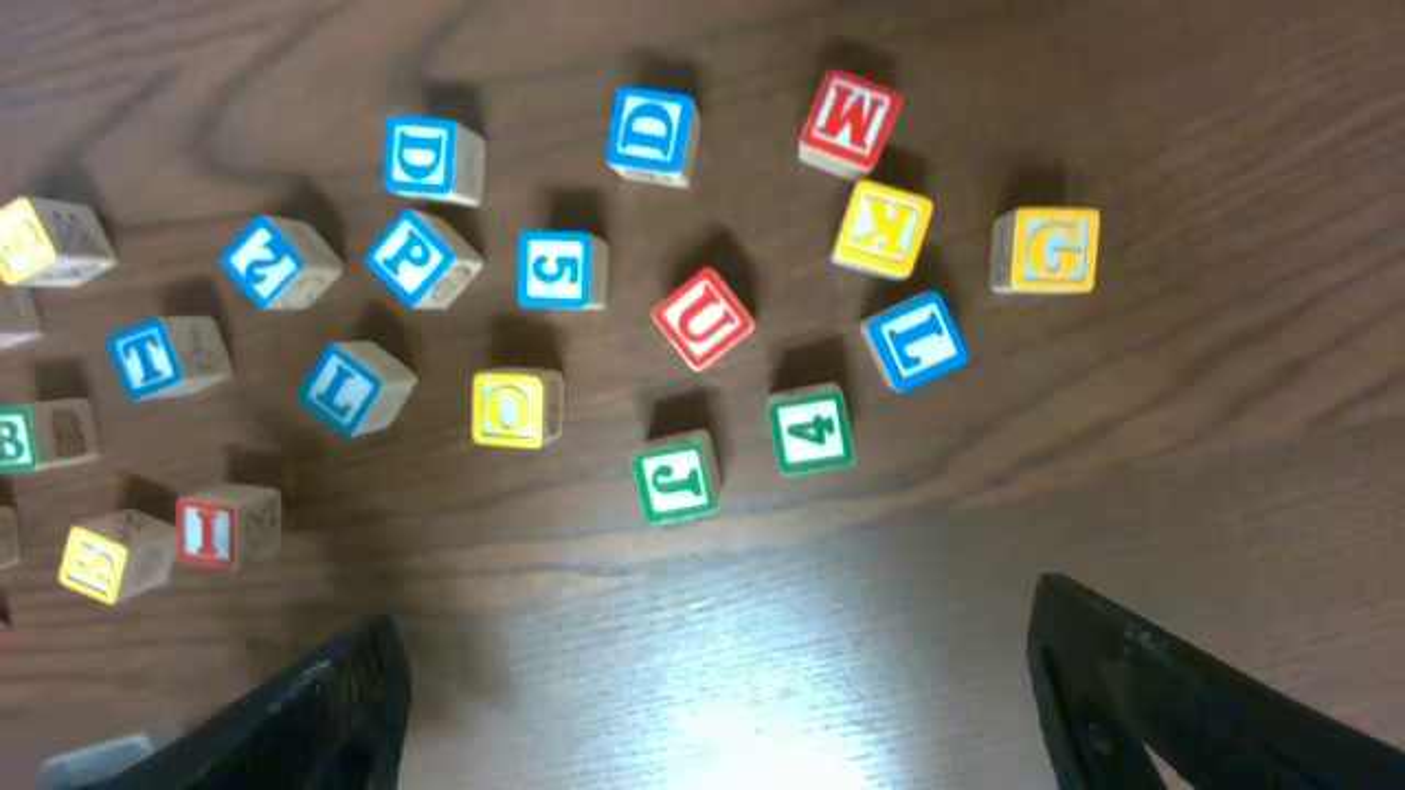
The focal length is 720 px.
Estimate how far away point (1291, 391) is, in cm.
28.7
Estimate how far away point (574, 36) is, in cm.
30.8
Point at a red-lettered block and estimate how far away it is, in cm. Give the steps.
Location: (705, 321)
Edges: (673, 343), (735, 294)
Size in pixels = sqrt((735 - 673)^2 + (343 - 294)^2) = 79 px
Actual size: about 3.1 cm
Distance = focal length * actual size / size in pixels = 720 * 3.1 / 79 = 28.3 cm
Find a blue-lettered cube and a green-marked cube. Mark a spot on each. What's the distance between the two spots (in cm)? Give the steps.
Blue-lettered cube: at (650, 154), depth: about 27.9 cm
Green-marked cube: at (813, 435), depth: about 28.2 cm
Difference across the image: about 12.7 cm
Depth difference = 28.2 - 27.9 = 0.3 cm
Straight-line distance = sqrt(difference across the image^2 + depth difference^2) = sqrt(12.7^2 + 0.3^2) = 12.7 cm
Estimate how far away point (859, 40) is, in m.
0.294
